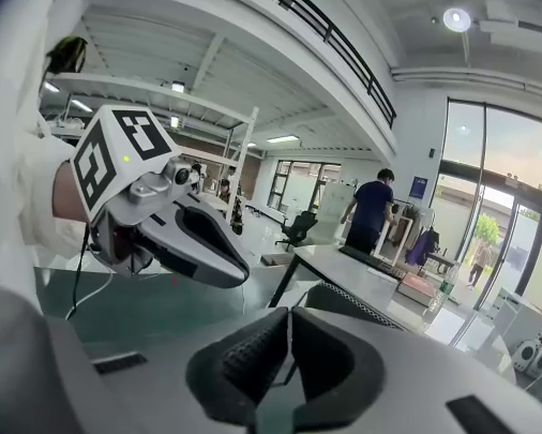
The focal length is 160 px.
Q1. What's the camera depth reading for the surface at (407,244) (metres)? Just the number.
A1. 2.57

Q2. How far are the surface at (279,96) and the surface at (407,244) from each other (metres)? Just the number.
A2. 3.85

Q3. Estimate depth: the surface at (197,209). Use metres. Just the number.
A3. 0.18

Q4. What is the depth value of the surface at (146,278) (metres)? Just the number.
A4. 1.29

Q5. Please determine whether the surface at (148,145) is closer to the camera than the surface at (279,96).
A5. Yes.

